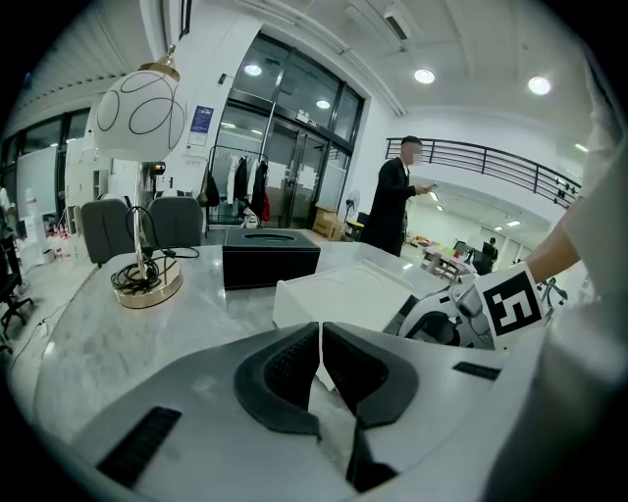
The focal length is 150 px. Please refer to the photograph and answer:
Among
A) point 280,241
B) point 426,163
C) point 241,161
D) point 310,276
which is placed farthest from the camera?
point 426,163

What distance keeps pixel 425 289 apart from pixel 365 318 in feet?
1.423

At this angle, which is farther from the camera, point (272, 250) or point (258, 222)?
point (258, 222)

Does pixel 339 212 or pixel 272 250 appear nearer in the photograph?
pixel 272 250

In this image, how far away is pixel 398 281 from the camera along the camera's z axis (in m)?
0.296

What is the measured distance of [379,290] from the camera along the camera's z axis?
10.10 inches

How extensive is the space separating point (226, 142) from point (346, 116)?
3390mm

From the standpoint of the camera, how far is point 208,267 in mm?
315

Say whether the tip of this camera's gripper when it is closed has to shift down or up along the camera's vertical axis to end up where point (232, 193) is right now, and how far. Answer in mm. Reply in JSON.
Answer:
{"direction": "up", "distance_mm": 1005}

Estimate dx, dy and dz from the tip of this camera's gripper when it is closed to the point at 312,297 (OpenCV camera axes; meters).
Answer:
(-0.014, 0.009, 0.085)

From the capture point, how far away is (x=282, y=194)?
321.9cm

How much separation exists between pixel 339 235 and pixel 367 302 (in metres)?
3.565

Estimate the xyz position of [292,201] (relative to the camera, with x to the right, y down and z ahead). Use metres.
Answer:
(-0.572, -1.197, 3.434)

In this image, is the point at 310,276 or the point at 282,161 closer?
the point at 310,276

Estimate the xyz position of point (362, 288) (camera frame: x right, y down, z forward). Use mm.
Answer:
(81, 66, 252)

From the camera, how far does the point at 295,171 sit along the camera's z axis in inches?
124.60

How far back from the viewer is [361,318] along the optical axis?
180 mm

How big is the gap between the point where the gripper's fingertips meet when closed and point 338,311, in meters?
0.079

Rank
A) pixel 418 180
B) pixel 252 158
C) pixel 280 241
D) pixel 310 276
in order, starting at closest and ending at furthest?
pixel 310 276 → pixel 280 241 → pixel 252 158 → pixel 418 180

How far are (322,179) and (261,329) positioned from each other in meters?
3.984

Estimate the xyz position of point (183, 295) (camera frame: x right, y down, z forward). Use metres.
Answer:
(-0.245, 0.082, 0.215)

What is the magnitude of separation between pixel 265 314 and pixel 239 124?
10.982 ft

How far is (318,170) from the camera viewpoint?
11.513ft

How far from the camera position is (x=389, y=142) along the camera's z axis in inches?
160.79

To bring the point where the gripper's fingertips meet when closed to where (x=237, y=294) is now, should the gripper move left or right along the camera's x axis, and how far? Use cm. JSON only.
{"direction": "left", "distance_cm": 16.0}

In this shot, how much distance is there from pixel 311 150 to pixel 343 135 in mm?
1347

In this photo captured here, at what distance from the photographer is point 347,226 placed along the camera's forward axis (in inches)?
154.00
